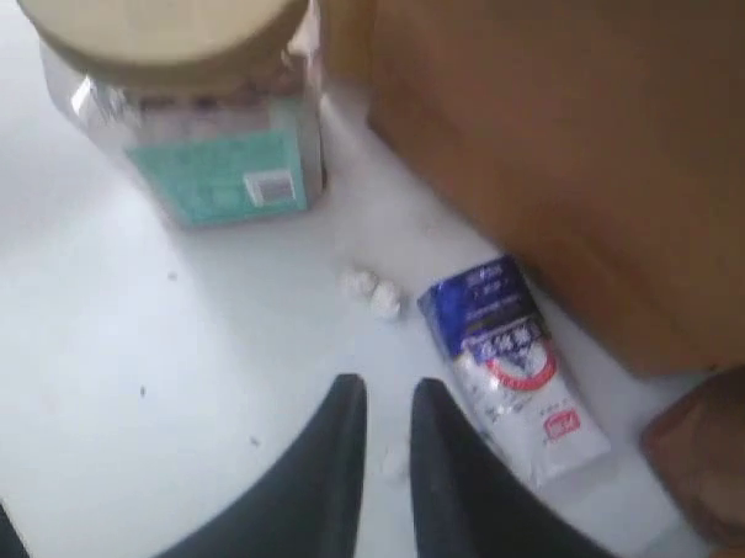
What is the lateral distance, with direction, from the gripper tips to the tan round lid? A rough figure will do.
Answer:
6 cm left, more or less.
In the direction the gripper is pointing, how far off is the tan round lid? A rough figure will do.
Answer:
Approx. 9 cm.
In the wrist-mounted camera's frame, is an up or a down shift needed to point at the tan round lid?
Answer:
Move up in the image.
